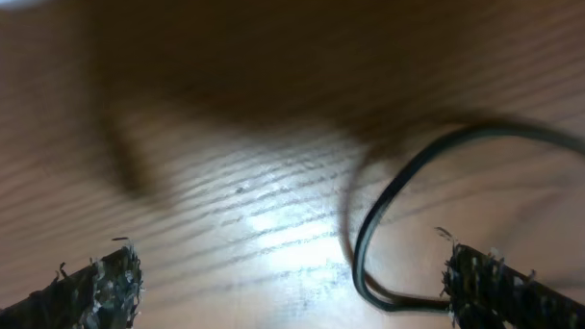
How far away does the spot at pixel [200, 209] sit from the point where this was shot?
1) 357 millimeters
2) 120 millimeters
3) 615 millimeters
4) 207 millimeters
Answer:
2
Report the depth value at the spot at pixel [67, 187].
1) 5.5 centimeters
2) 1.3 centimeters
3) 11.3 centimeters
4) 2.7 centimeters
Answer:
3
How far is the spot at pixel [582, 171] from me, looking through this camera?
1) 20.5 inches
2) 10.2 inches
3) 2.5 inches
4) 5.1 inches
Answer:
4
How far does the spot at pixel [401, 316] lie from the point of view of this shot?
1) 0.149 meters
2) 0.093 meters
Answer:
1
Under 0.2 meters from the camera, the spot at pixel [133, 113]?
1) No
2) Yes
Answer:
2
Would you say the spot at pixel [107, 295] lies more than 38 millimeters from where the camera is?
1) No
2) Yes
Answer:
2
